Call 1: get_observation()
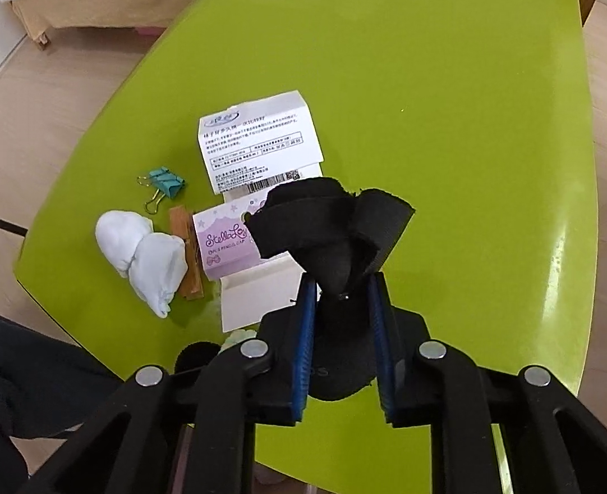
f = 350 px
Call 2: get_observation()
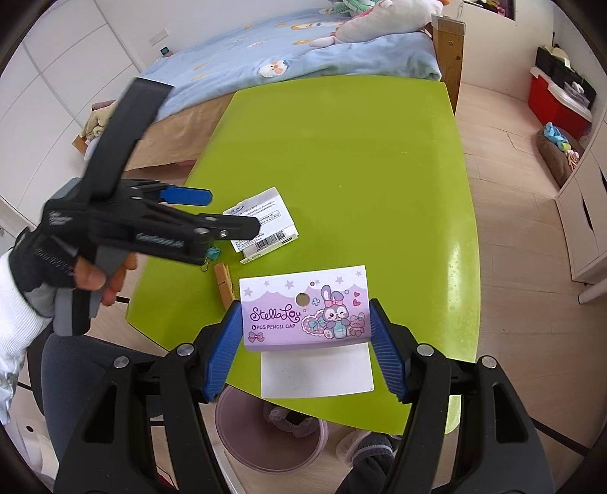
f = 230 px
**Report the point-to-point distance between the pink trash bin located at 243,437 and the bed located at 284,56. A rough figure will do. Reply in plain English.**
The distance is about 36 inches.

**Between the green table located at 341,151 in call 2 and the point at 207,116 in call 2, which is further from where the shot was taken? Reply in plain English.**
The point at 207,116 in call 2.

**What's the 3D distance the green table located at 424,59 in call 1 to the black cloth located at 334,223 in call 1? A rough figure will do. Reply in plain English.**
My estimate is 8 inches.

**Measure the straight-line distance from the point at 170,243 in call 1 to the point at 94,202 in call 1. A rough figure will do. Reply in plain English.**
The distance is about 4 inches.

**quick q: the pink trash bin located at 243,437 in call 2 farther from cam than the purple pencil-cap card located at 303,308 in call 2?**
Yes.

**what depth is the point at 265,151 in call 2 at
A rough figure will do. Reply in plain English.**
The depth is 13 inches.

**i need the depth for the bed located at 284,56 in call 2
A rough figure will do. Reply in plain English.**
The depth is 19 inches.

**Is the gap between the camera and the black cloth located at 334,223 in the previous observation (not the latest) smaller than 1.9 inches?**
No.

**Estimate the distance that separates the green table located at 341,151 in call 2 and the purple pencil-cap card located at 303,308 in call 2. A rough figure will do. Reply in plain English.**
10 inches or so.

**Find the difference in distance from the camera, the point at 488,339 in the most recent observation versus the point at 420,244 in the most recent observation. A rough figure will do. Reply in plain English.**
Something like 9 inches.

